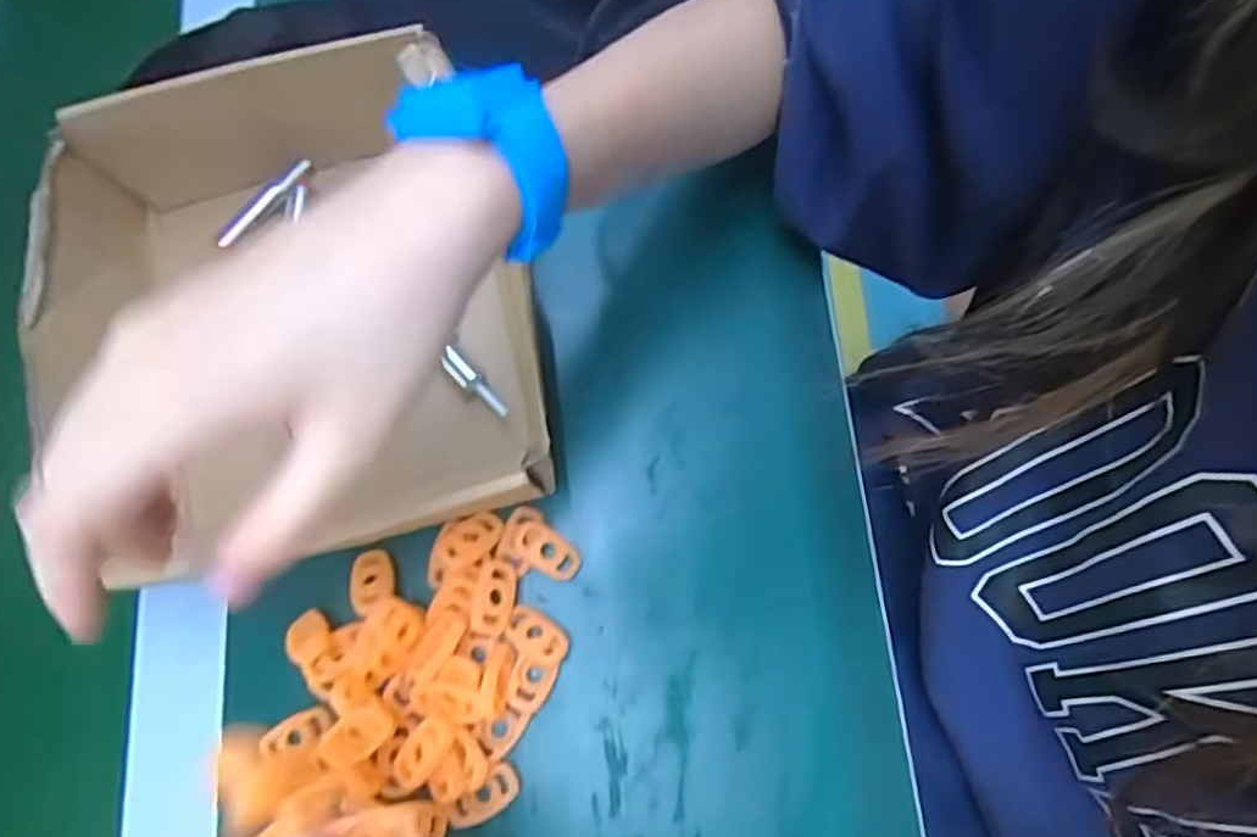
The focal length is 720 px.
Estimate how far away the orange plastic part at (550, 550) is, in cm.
33.0
